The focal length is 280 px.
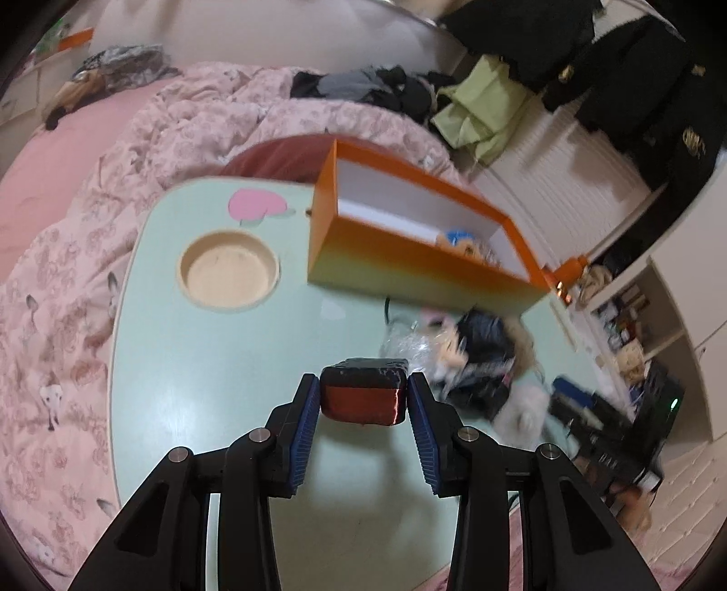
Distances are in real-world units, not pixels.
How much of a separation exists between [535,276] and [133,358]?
361 mm

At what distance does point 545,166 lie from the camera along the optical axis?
78.7cm

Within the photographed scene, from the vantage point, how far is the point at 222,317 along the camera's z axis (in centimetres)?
16.5

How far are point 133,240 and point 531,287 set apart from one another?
47.5 cm

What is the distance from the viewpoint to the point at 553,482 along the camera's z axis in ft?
0.159

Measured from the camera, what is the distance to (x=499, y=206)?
1004 millimetres

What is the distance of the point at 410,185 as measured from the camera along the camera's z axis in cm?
27.7

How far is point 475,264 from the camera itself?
0.202 m

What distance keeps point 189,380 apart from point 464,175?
1264 millimetres

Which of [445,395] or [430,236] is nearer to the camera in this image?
[445,395]

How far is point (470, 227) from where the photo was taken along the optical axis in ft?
1.076

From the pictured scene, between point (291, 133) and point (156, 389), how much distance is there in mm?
543

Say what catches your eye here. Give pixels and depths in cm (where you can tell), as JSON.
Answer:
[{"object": "pink floral duvet", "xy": [68, 318]}, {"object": "small block", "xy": [362, 391], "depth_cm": 10.7}]

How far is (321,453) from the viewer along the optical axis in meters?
0.145

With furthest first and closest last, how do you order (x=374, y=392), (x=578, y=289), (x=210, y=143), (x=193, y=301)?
(x=578, y=289), (x=210, y=143), (x=193, y=301), (x=374, y=392)

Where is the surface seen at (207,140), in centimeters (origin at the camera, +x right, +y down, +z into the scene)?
(-28.6, -31.2, 38.7)

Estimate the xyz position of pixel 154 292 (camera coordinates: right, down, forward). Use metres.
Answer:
(-0.141, -0.012, 0.151)

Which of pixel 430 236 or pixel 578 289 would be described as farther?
pixel 578 289
